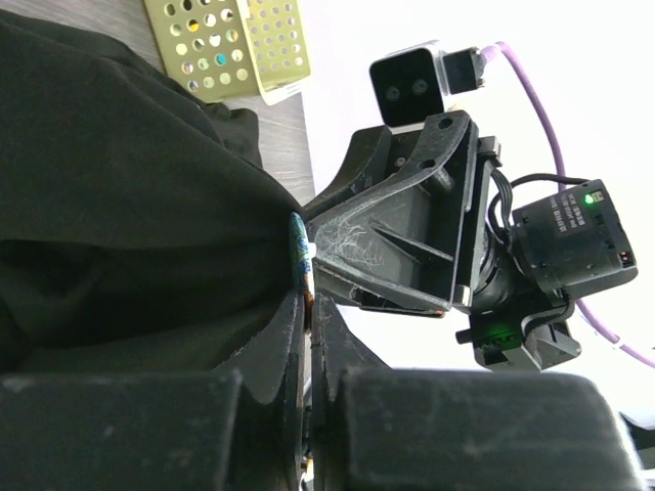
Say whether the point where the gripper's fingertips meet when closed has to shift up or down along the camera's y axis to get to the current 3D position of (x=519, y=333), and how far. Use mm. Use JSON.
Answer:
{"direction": "down", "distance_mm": 40}

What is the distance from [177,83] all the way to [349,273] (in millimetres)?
277

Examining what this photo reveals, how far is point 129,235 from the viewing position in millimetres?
164

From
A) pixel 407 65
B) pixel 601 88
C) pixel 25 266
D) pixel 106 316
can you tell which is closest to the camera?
pixel 25 266

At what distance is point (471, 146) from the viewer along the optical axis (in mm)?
218

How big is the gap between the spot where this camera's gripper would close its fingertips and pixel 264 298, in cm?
3.3

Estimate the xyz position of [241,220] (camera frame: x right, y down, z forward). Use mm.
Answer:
(-32, -9, 164)

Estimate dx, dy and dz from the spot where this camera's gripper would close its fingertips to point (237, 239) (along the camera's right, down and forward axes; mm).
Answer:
(-26, -21, 20)

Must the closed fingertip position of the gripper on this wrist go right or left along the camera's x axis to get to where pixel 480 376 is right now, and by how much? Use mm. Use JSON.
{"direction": "right", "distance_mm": 20}

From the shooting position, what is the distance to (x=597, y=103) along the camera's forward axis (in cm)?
70.9

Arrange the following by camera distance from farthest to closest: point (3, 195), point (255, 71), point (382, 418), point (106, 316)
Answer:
point (255, 71), point (106, 316), point (3, 195), point (382, 418)

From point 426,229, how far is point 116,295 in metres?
0.159

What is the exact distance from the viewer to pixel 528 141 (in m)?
0.742

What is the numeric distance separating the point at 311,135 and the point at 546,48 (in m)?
0.409

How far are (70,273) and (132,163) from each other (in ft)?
0.322

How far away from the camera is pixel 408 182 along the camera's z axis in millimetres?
192

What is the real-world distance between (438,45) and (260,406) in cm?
25.3

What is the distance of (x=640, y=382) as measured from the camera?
377 millimetres

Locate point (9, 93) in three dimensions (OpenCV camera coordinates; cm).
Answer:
(-10.8, -5.1, 14.5)

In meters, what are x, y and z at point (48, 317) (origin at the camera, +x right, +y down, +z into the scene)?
(-0.134, 0.035, 0.207)

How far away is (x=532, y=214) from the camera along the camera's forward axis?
26.9cm

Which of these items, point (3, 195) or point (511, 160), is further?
point (511, 160)

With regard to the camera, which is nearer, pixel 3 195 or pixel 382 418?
pixel 382 418

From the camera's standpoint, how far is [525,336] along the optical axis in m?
0.299

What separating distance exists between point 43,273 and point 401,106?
0.708 ft

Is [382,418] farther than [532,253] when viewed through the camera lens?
No

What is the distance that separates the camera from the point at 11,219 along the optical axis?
0.512 ft
